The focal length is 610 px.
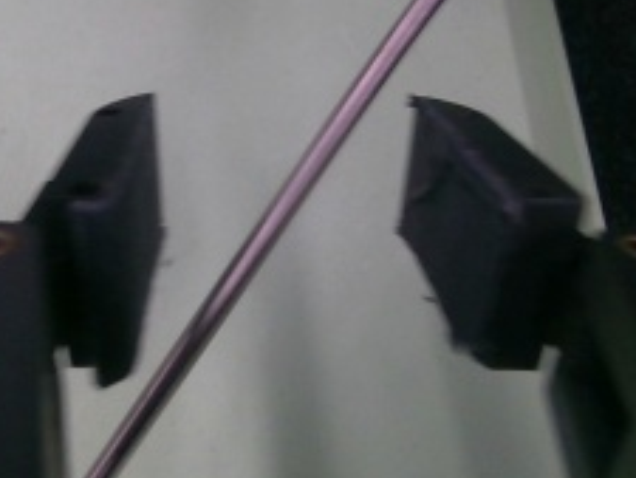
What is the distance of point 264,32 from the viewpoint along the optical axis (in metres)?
0.197

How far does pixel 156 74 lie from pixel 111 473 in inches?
4.68

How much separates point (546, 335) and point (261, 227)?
0.330 feet

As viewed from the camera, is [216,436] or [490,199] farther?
[216,436]

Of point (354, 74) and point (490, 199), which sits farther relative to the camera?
point (354, 74)

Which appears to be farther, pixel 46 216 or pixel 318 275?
pixel 318 275

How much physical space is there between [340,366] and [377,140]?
0.225ft

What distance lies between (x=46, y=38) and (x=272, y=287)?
0.112m

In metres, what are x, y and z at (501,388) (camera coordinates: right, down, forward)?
(0.049, 0.040, 0.176)

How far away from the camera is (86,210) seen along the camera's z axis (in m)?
0.075

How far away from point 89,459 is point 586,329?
13.3 cm

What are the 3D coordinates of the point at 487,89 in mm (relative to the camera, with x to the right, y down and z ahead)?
(52, -47, 197)

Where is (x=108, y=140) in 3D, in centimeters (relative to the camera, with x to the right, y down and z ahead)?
(-3.2, -1.5, 8.9)

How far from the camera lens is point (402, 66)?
19.7cm

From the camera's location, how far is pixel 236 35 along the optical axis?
19.6cm

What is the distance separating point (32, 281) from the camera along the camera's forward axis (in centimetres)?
6.8

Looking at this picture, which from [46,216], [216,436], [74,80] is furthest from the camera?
[74,80]

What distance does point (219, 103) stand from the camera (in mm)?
189

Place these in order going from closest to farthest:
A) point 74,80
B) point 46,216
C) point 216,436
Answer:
point 46,216
point 216,436
point 74,80

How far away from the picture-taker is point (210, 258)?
6.99 inches

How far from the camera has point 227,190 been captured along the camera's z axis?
0.600ft

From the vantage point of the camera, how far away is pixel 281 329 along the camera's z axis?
0.573 feet

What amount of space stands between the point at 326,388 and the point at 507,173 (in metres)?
0.099
